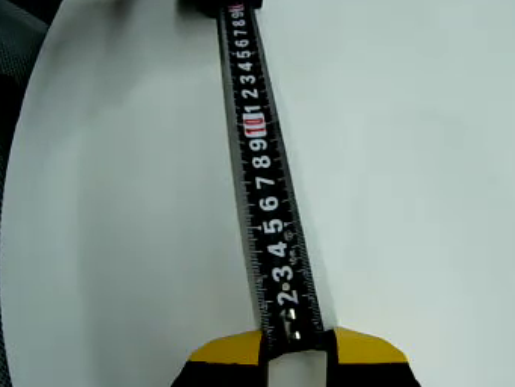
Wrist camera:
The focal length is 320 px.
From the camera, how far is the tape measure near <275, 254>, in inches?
4.6 inches.
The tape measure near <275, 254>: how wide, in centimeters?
2.3 centimeters.
